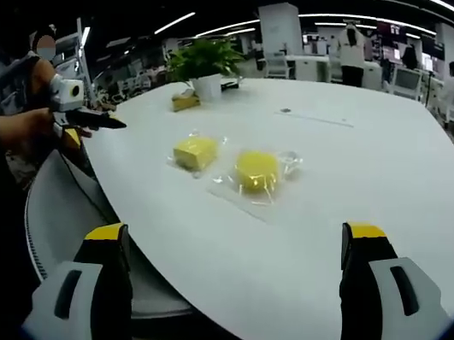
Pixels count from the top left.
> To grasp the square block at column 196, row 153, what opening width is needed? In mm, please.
100
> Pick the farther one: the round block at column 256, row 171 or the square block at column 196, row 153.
square block
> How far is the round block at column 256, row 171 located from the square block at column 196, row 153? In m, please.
0.140
